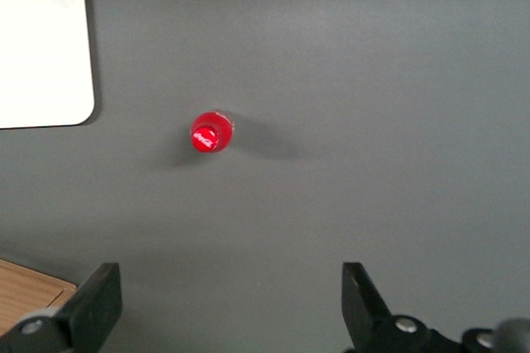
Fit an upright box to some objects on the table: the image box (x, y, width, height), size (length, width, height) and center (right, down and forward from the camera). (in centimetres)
red bottle: [190, 110, 44, 43], [4.6, 4.1, 17.3], [-6.5, -6.4, 48.4] cm

